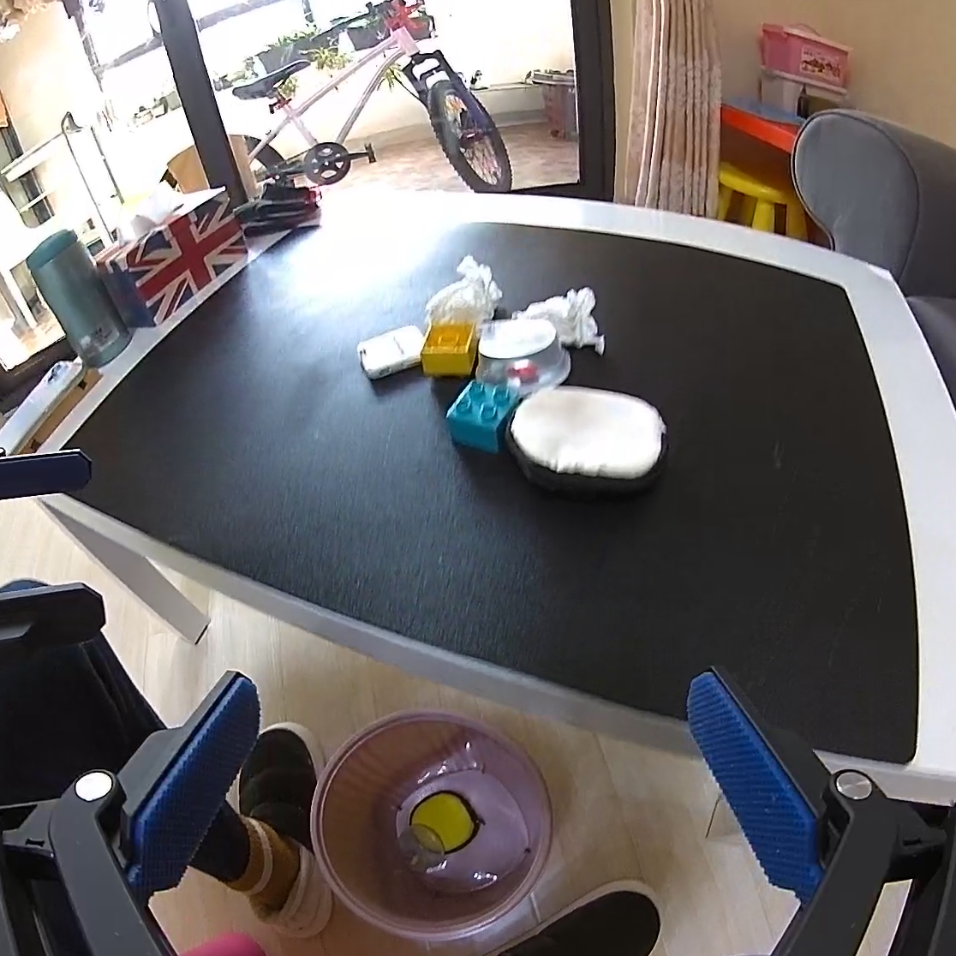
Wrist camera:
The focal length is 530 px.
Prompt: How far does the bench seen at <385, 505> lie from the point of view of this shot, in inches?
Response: The camera is 11.1in from the bench seen at <385, 505>.

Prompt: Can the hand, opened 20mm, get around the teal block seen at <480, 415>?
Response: No.

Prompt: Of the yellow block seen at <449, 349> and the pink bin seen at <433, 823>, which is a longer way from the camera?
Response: The pink bin is deeper.

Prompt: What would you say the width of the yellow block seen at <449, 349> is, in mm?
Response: Roughly 36mm.

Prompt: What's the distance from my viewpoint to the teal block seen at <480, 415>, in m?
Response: About 0.284m from the camera.

